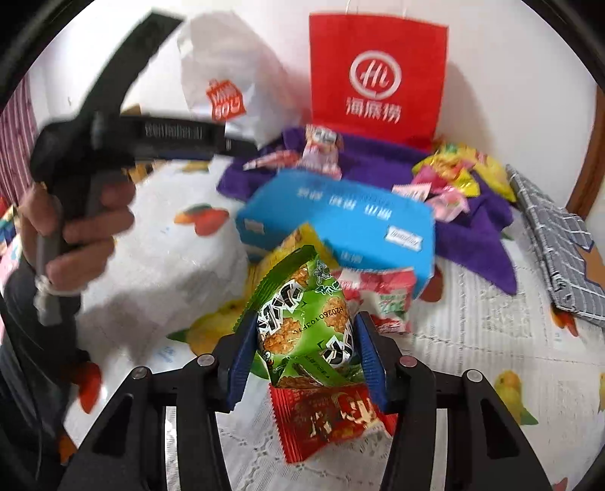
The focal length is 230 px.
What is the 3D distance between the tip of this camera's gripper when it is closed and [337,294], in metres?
0.032

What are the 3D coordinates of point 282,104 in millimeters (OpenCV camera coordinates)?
(-47, -287, 367)

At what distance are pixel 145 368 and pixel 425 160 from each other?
35.9 cm

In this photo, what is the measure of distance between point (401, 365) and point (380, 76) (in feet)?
1.288

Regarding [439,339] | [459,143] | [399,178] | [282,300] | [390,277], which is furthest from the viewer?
[459,143]

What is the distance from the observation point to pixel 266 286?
0.116m

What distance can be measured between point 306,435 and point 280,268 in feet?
0.311

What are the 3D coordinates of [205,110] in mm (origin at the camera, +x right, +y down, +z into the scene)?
(-220, -316, 393)

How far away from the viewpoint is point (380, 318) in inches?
5.51

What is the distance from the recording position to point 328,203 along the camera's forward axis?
0.178 meters

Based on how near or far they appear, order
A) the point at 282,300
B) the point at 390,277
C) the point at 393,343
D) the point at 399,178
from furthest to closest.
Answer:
the point at 399,178 → the point at 390,277 → the point at 282,300 → the point at 393,343

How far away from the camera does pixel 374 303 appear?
141mm

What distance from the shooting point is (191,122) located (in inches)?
3.97

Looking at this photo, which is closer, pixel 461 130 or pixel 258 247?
pixel 258 247

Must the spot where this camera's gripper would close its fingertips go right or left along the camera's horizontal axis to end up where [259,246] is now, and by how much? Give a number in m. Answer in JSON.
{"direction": "left", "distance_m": 0.042}

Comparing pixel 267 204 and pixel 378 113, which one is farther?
pixel 378 113

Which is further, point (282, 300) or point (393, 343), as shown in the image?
point (282, 300)

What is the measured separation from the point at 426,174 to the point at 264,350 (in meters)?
0.290

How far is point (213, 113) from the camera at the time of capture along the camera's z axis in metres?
0.389

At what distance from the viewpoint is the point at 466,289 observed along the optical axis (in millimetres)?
189

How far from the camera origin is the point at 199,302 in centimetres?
18.7

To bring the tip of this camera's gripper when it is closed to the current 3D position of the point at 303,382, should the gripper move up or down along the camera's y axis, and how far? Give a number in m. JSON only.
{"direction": "down", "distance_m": 0.019}

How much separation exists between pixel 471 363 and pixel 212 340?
20.9cm

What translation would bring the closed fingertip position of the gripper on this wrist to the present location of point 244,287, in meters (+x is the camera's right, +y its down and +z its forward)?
(-0.056, -0.010, 0.069)

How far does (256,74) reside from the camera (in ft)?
1.011

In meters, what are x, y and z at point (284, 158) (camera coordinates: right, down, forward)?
(-0.033, -0.142, 0.312)

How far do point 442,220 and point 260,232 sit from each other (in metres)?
0.191
